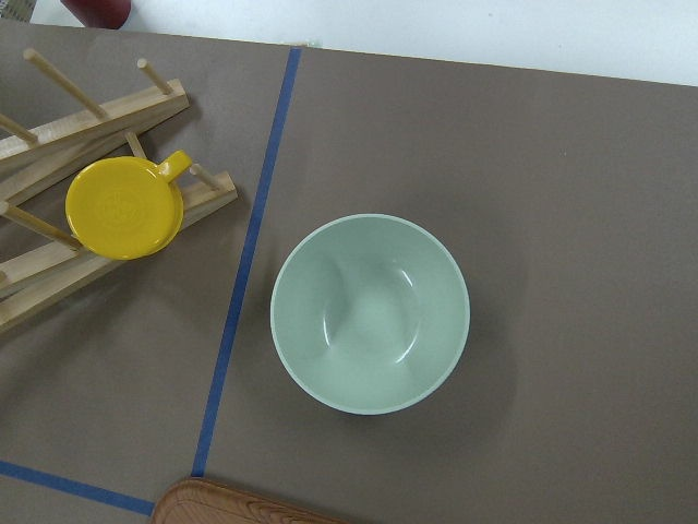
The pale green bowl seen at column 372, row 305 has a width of 5.2 in.
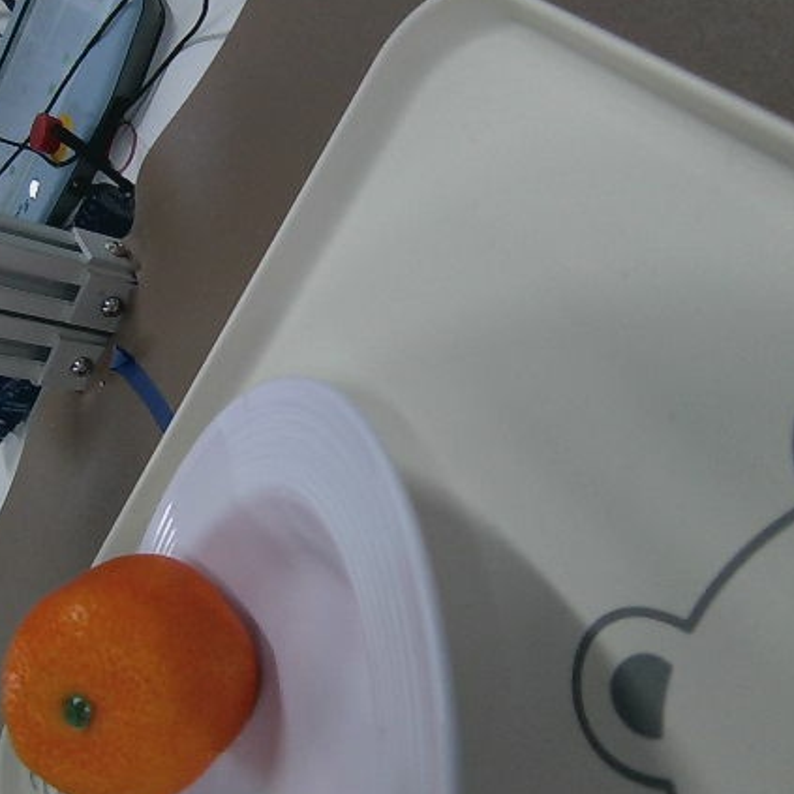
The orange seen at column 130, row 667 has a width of 2.5 in.
